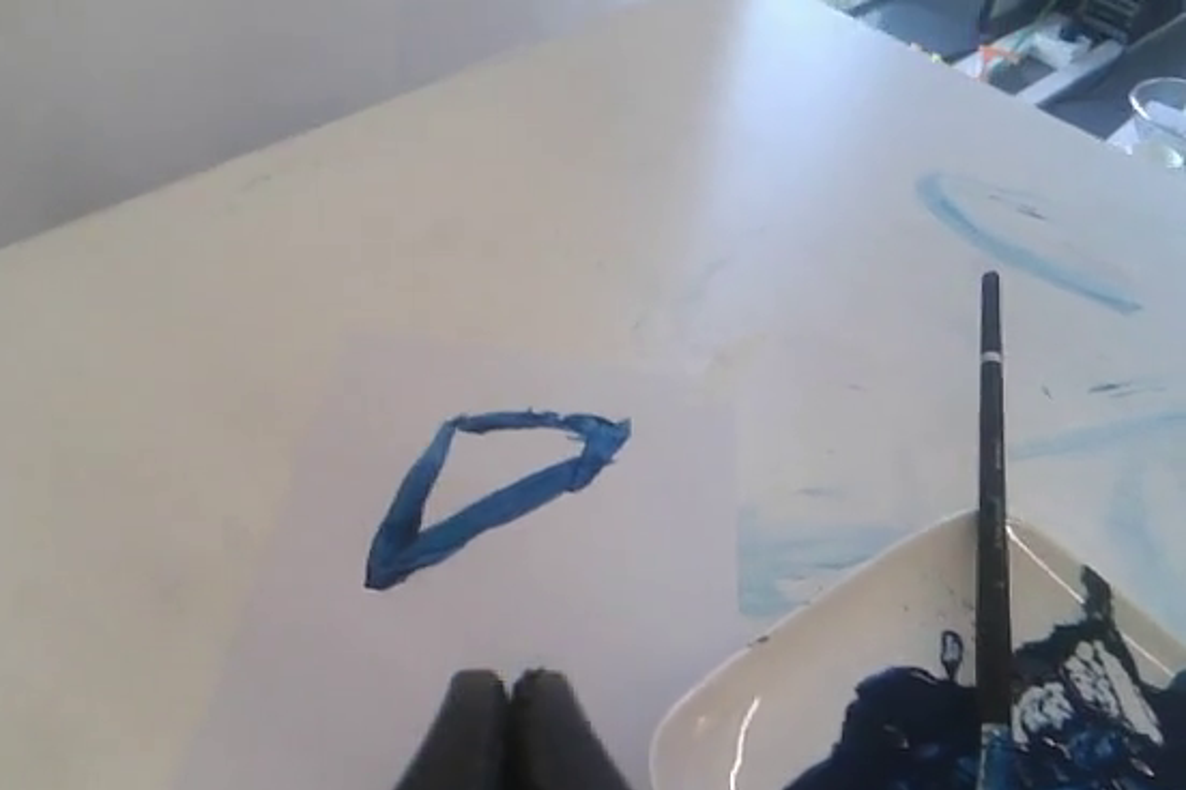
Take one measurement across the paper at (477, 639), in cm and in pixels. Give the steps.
Actual span ≈ 17.8 cm
Endpoints: (268, 564), (666, 708)
Apparent span = √((666 − 268)² + (708 − 564)²) = 423 px
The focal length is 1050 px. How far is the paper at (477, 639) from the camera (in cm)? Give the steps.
Depth = focal length × actual span ÷ apparent span = 1050 × 17.8 ÷ 423 = 44.2 cm
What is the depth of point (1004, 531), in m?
0.460
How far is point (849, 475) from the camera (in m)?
0.500
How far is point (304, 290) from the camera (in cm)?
58.2
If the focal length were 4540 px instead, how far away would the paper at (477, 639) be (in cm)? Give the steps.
Depth = focal length × actual span ÷ apparent span = 4540 × 17.8 ÷ 423 = 191.0 cm
